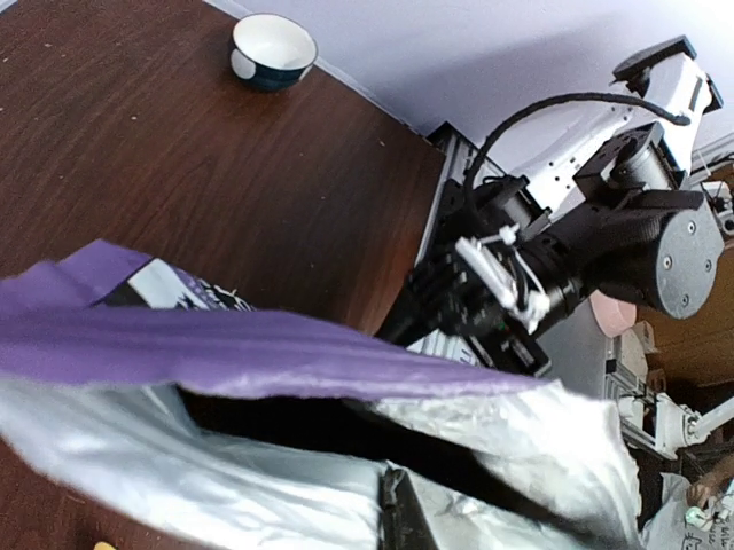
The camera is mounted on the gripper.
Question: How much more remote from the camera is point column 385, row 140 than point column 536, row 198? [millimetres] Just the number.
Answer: 132

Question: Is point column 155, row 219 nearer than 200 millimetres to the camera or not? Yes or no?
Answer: No.

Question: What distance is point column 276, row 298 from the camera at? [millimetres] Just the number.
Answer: 384

